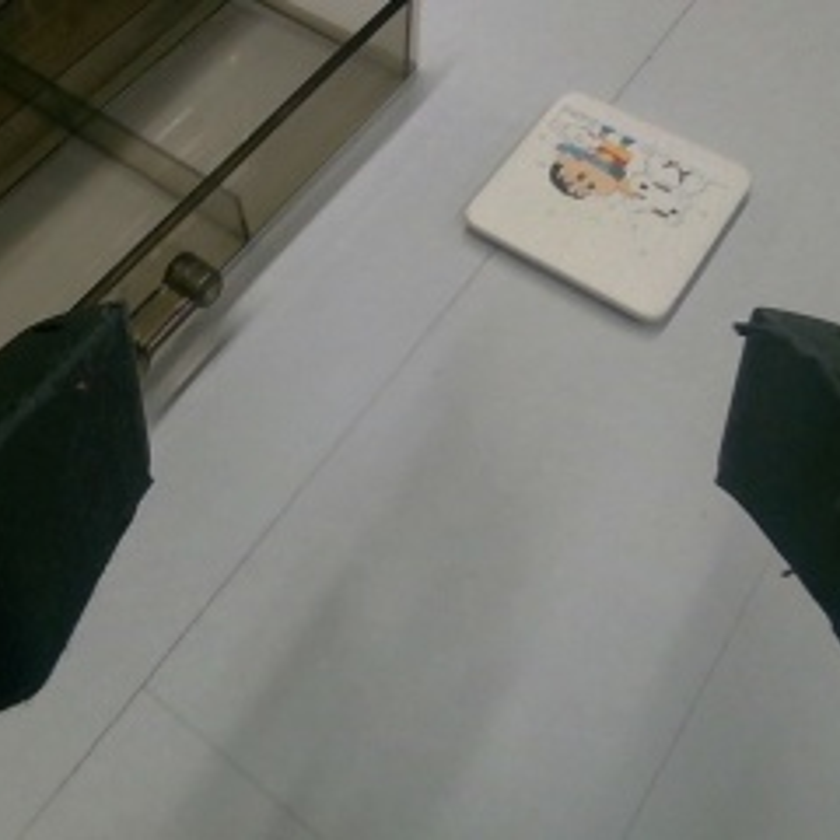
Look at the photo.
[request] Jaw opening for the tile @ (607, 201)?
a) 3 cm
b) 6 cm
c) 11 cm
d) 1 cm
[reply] b
